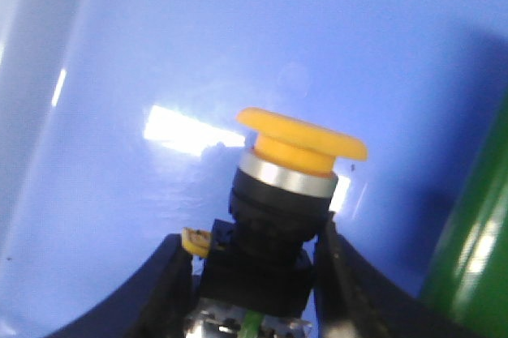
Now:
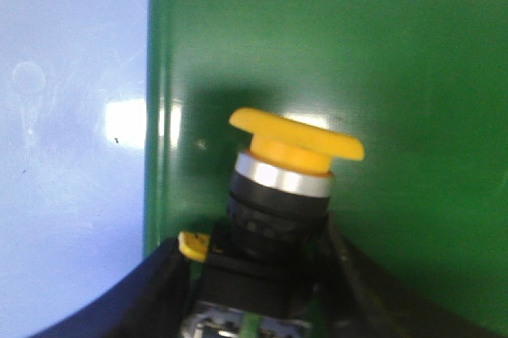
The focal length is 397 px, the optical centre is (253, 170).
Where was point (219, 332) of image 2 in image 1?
moved
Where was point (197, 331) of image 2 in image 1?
moved
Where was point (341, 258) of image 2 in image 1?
on the gripper
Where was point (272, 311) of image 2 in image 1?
moved
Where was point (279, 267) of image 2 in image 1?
moved
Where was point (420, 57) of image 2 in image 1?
out of view
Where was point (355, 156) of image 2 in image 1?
moved
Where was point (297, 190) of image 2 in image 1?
moved
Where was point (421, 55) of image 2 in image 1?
out of view
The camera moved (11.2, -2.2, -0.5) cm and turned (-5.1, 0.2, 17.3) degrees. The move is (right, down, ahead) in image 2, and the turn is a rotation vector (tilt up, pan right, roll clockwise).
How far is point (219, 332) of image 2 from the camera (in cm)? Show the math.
Match in image 1: it moved, so can't triangulate
Depth ≈ 11.0 cm
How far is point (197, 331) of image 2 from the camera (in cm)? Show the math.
Match in image 1: it moved, so can't triangulate
Depth ≈ 11.0 cm
